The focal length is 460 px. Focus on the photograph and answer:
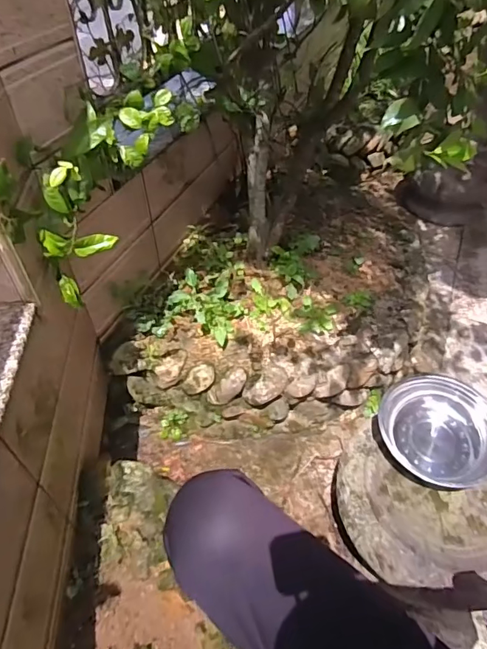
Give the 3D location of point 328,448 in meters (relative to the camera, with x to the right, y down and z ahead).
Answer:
(0.228, 0.328, 1.222)

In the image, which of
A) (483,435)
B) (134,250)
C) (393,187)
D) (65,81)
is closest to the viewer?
(65,81)

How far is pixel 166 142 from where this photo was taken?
3.844ft

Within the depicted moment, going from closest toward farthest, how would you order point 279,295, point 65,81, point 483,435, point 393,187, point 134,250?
point 65,81
point 483,435
point 134,250
point 279,295
point 393,187

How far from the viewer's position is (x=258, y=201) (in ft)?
4.061

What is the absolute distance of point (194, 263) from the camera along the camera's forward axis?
4.627 ft

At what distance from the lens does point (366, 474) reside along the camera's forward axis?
3.057ft

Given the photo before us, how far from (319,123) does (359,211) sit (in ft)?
2.000

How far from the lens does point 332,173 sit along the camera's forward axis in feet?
7.326

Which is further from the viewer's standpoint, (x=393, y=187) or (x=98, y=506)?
(x=393, y=187)

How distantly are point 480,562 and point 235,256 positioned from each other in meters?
0.976

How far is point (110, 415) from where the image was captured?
1.229m

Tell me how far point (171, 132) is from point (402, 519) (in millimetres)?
1032

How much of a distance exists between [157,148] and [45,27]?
412 millimetres

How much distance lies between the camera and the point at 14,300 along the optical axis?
766 millimetres

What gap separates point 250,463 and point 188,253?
640mm

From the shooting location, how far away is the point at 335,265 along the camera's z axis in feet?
4.575

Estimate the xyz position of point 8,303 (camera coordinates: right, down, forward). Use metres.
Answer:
(-0.379, -0.035, 0.769)

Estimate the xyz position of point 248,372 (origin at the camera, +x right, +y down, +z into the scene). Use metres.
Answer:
(0.015, 0.117, 1.142)

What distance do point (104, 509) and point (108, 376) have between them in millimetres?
376

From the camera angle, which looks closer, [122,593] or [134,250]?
[122,593]

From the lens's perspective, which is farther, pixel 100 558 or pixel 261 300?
pixel 261 300

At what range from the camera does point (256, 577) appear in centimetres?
43.1
